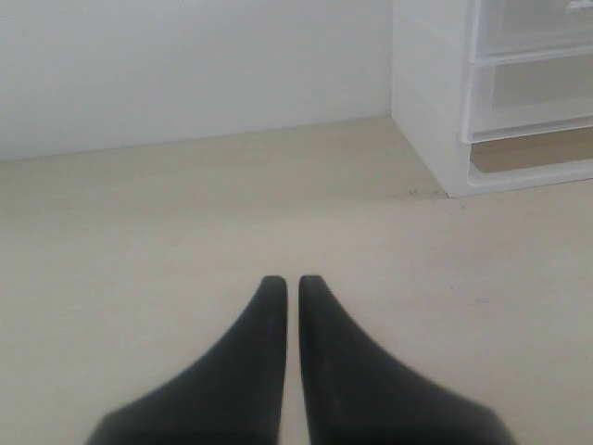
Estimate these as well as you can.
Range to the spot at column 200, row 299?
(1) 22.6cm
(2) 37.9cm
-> (2)
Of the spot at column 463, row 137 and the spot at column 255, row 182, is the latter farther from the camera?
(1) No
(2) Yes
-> (2)
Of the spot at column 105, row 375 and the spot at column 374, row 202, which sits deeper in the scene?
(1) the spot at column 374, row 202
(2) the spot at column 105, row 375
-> (1)
